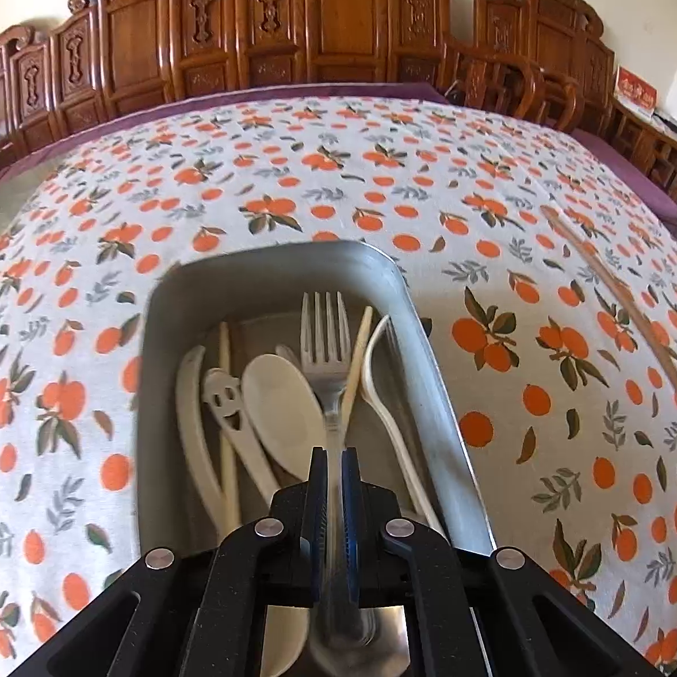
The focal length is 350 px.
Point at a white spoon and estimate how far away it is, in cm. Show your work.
Location: (280, 405)
Edges: (255, 431), (317, 400)
Apparent size = √((317 - 255)² + (431 - 400)²) = 69 px
True size ≈ 3.3 cm
Depth = focal length × true size / apparent size = 350 × 3.3 / 69 = 16.7 cm
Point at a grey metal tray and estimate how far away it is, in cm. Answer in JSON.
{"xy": [440, 395], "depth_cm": 13.4}
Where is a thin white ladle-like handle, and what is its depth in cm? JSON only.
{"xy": [391, 426], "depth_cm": 16.6}
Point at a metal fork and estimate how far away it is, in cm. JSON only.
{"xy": [325, 348], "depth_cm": 19.4}
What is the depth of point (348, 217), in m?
0.270
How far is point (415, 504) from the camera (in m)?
0.151
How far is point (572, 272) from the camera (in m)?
0.257
